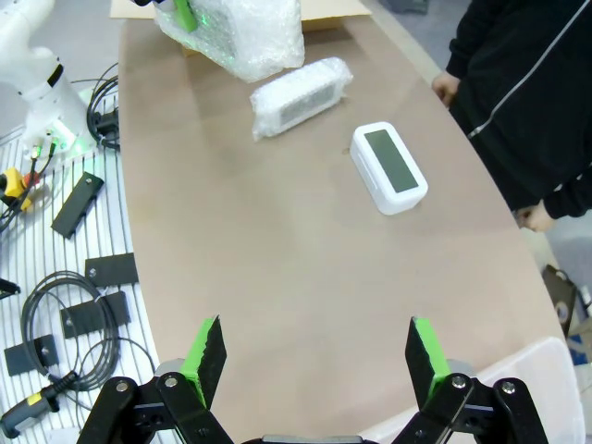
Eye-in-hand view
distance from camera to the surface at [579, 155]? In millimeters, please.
445 millimeters
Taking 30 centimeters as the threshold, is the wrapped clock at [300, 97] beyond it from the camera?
Yes
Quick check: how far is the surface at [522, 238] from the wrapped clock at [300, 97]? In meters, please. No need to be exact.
0.44 meters
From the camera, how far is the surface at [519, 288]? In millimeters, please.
452 millimeters
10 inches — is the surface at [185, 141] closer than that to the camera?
No
